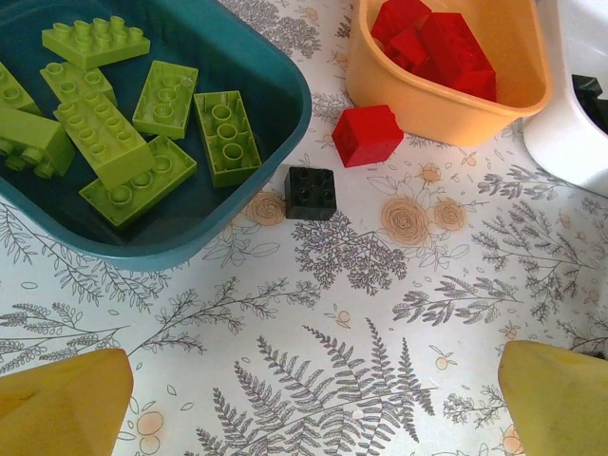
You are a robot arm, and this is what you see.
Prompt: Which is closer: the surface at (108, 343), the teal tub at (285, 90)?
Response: The surface at (108, 343).

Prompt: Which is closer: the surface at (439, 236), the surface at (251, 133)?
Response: The surface at (251, 133).

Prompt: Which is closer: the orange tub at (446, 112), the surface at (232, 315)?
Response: The surface at (232, 315).

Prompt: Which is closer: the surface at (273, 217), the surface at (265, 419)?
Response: The surface at (265, 419).

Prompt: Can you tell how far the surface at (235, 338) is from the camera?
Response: About 22.0 cm.

